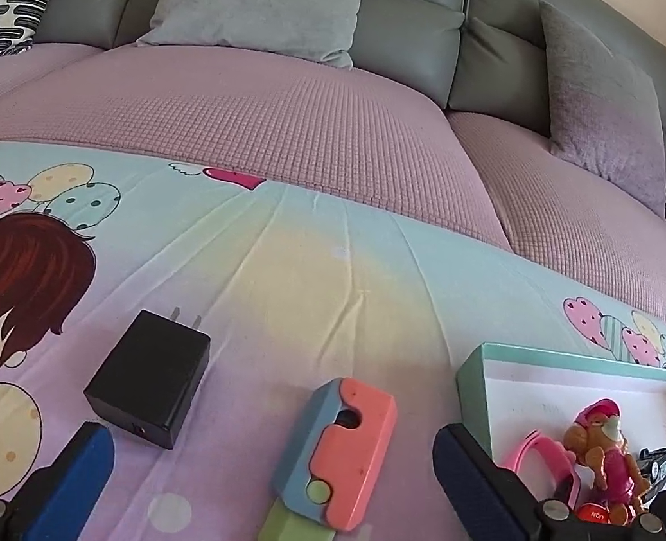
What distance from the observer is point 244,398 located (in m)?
0.178

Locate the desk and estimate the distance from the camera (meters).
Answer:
[272, 273], 0.239 meters

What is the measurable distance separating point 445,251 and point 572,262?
0.233 metres

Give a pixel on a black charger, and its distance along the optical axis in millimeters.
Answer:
[148,379], 145 millimeters

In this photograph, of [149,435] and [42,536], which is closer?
[42,536]

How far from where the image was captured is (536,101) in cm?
73.7

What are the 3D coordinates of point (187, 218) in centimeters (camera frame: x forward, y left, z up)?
(25.7, 9.8, 3.7)

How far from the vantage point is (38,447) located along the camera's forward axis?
128 millimetres

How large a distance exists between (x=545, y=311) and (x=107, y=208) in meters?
0.344

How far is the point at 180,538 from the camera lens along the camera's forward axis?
0.124 m

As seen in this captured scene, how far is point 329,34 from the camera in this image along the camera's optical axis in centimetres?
63.4

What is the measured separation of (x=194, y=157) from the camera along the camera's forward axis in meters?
0.350

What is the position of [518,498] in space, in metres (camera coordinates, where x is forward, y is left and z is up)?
(0.072, -0.045, -0.049)

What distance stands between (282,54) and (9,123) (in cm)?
46.5

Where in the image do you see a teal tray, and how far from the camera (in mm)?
[472, 381], 197 mm

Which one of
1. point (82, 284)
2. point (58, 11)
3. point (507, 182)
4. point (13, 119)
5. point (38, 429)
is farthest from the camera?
point (58, 11)

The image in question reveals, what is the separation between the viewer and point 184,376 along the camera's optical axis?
0.494 ft

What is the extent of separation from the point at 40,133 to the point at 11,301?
0.276 m

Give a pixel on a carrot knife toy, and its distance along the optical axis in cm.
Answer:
(327, 478), 14.5 cm

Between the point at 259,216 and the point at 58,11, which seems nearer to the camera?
the point at 259,216

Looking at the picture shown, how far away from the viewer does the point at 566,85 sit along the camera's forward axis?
0.652 meters
